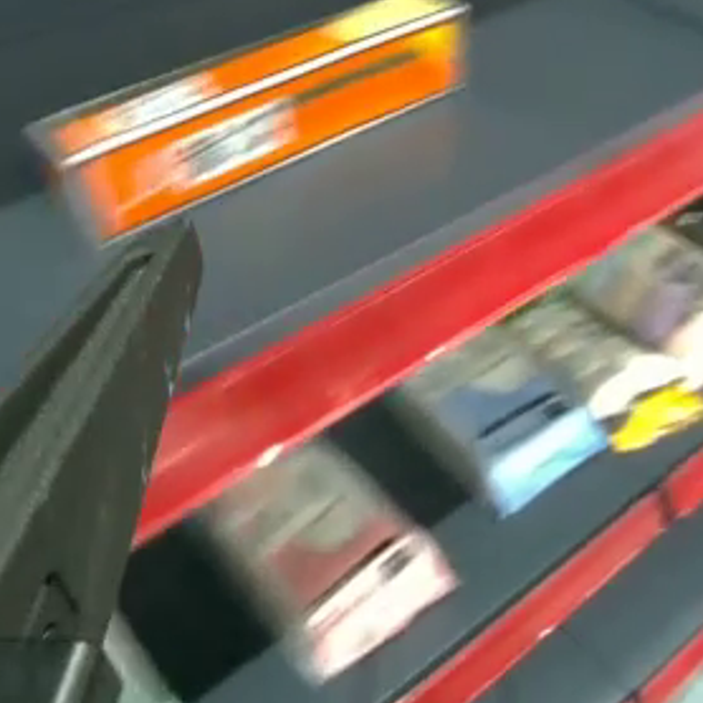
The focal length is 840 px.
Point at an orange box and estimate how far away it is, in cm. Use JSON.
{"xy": [175, 137], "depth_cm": 33.7}
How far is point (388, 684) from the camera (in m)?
0.622
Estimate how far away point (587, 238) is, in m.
0.388
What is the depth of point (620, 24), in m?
0.487
